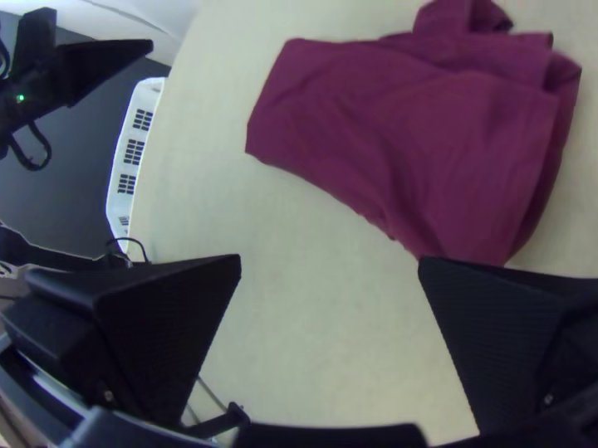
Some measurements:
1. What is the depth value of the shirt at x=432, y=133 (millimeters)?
167
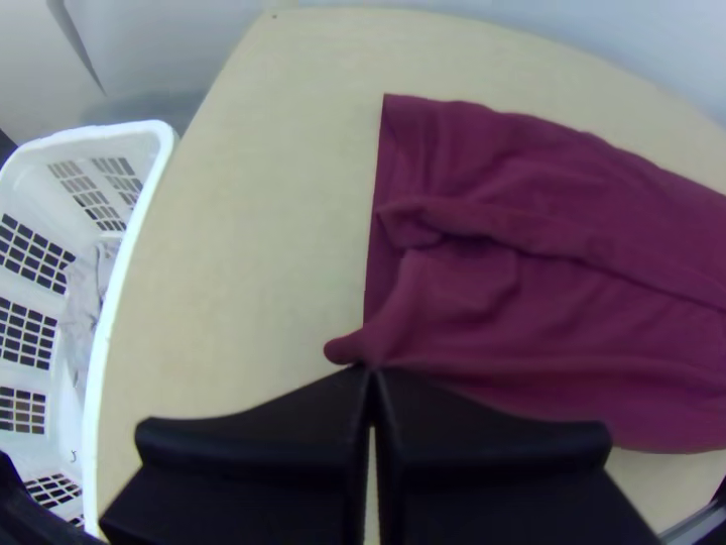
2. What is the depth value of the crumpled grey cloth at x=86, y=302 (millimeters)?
474
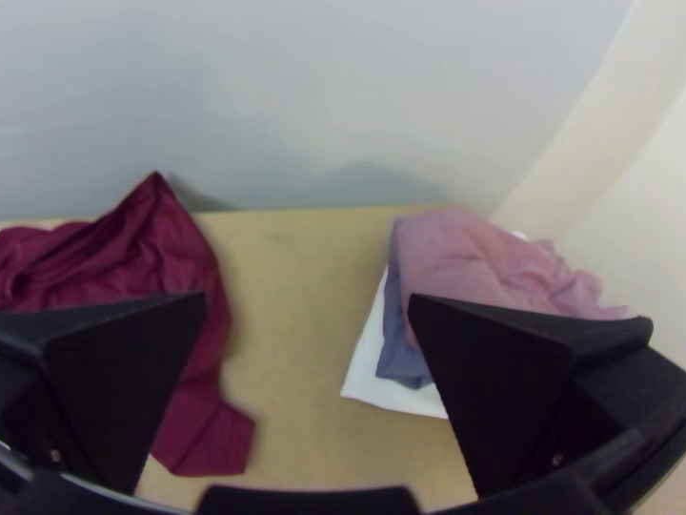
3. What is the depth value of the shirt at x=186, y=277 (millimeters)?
264
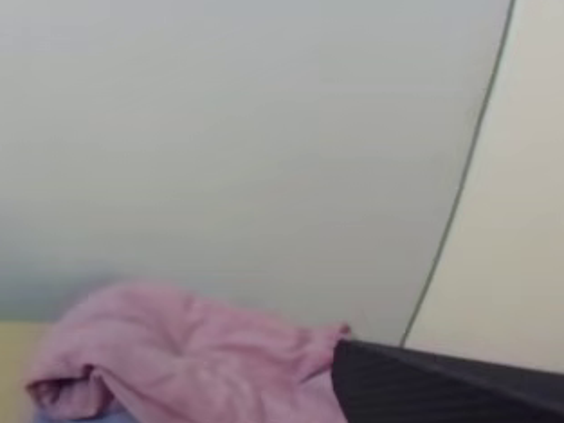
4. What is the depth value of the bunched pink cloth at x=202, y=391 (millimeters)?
345
